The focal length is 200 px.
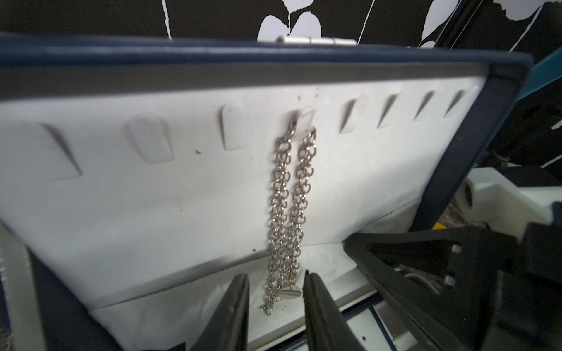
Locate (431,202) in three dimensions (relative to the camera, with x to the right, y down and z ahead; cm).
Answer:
(12.2, 2.4, 15.4)

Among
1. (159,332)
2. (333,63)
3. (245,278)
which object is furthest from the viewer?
(159,332)

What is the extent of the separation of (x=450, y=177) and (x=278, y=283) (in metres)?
0.137

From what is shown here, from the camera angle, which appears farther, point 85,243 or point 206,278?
point 206,278

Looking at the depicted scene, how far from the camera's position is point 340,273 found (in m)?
0.148

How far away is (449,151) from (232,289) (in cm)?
15.7

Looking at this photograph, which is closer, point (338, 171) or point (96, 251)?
point (96, 251)

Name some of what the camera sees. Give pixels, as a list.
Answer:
- silvery jewelry chain [282,195]

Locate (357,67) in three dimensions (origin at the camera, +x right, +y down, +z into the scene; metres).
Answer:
(0.031, -0.037, 0.076)

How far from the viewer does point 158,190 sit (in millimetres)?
75

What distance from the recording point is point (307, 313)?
0.081 metres

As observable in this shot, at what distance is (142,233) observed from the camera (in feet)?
0.267

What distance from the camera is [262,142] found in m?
0.080

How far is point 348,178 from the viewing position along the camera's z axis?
11.1 centimetres

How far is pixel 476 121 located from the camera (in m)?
0.118

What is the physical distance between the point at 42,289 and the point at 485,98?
0.224m

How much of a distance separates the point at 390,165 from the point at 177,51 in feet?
0.394

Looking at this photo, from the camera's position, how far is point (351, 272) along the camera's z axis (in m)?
0.160
